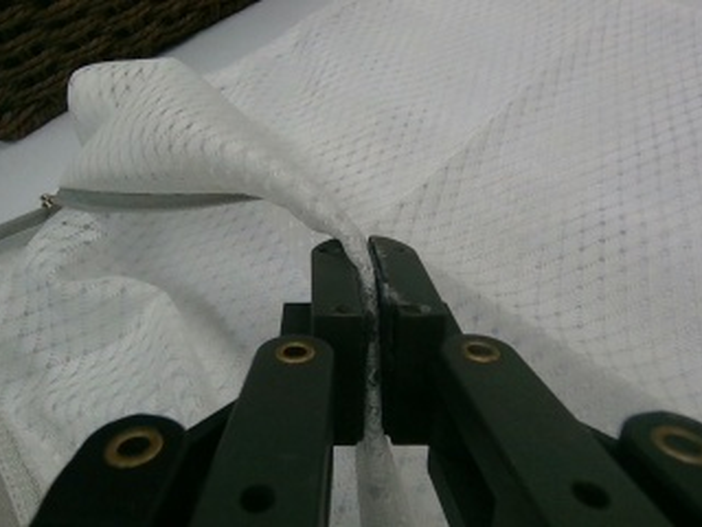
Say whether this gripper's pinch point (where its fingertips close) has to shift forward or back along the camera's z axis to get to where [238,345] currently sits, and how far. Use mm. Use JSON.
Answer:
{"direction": "forward", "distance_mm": 31}

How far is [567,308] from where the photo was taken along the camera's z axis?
0.481 feet

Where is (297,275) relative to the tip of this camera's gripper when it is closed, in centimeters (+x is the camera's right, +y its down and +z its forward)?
(-2.3, -0.2, 4.9)

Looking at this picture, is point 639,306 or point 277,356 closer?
point 277,356

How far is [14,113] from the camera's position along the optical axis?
0.227m

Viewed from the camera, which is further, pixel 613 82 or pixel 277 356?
pixel 613 82

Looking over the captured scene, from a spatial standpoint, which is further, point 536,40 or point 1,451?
point 536,40

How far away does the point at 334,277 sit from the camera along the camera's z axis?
0.092 meters

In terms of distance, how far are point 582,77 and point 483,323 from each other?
13.6cm

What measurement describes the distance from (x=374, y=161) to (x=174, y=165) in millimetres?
85

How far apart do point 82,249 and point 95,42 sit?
129 mm

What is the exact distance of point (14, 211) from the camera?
0.206 metres

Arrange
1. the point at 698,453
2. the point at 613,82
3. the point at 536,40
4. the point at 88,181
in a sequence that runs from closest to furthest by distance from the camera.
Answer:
the point at 698,453 → the point at 88,181 → the point at 613,82 → the point at 536,40

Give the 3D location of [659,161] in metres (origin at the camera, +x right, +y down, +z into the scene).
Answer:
(0.112, -0.037, 0.177)

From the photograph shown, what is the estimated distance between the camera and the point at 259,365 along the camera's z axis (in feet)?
0.225

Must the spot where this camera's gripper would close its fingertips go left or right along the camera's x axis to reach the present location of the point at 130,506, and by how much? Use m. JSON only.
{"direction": "left", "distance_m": 0.027}

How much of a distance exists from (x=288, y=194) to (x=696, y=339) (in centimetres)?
11.9

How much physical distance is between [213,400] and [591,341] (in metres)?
0.108

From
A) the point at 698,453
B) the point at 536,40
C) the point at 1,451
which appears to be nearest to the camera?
the point at 698,453

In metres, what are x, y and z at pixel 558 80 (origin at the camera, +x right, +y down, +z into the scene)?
(0.091, -0.081, 0.213)

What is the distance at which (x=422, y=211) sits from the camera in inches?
6.94

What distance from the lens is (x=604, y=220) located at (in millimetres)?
164

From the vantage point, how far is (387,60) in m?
0.240

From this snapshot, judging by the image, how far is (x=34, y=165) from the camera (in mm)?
225

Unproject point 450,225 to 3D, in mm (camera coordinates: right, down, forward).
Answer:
(35, -14, 171)

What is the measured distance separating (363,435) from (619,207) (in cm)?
13.3

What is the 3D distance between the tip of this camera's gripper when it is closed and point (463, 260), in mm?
59
